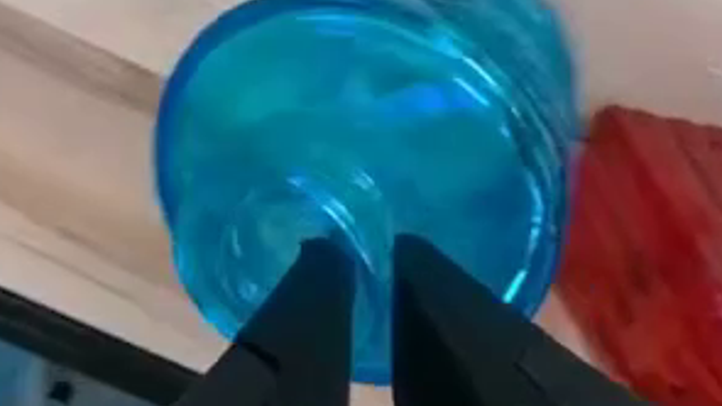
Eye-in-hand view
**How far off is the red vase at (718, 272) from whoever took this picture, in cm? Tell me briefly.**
The distance between the lens and the red vase at (718, 272) is 17.2 cm.

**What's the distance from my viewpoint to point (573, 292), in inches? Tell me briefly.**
The z-distance from the camera to point (573, 292) is 8.6 in.

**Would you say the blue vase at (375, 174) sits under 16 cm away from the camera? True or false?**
true

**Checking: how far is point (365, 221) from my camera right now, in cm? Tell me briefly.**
From the viewpoint of this photo, point (365, 221) is 11.0 cm away.

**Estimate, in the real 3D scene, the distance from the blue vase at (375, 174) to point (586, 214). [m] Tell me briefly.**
The distance of the blue vase at (375, 174) from point (586, 214) is about 0.116 m.

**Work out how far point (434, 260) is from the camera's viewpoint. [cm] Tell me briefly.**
The distance from the camera to point (434, 260) is 9.8 cm.

